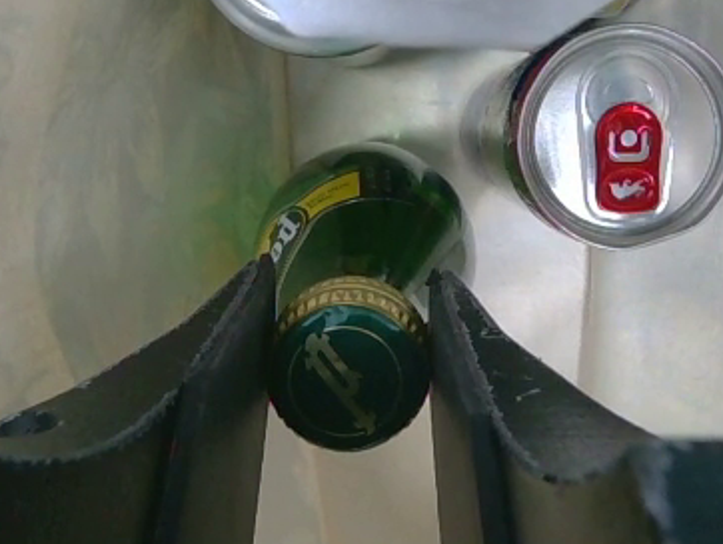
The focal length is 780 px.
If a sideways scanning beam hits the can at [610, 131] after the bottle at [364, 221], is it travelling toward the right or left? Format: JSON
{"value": "right"}
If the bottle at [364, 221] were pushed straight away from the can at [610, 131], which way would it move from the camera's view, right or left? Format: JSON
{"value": "left"}
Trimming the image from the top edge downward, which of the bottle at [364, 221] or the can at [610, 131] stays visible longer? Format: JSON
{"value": "the bottle"}
